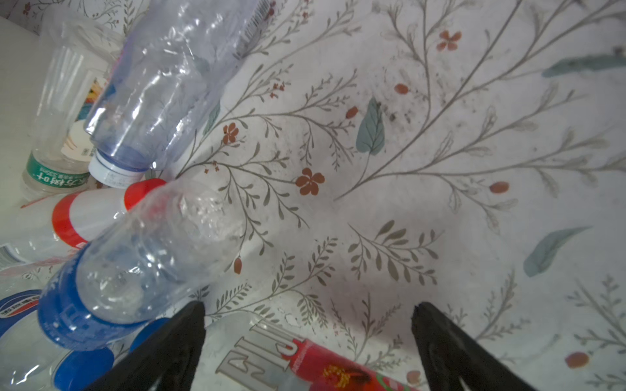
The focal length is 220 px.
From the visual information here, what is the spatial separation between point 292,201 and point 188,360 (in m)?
0.092

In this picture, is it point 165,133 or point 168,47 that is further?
point 165,133

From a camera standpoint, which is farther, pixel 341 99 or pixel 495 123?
pixel 341 99

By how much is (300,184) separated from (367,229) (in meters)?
0.052

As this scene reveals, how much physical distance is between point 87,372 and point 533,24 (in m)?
0.360

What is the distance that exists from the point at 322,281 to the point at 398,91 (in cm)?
11.9

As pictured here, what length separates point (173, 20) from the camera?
12.5cm

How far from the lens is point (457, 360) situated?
2.69 inches

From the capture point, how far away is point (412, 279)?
0.122m

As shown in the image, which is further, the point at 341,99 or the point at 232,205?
the point at 232,205

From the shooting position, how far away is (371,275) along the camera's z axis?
130 mm

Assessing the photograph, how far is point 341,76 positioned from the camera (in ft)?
0.466

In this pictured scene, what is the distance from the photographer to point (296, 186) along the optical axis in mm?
149

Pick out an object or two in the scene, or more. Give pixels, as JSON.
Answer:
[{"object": "red label", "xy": [325, 365]}]

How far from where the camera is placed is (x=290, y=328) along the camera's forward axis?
0.145m

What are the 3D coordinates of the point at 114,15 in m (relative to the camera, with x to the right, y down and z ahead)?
(-0.207, -0.173, 0.229)

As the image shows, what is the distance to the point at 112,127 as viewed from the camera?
0.144 metres

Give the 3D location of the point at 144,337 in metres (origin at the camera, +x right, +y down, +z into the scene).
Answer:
(-0.120, 0.099, 0.157)
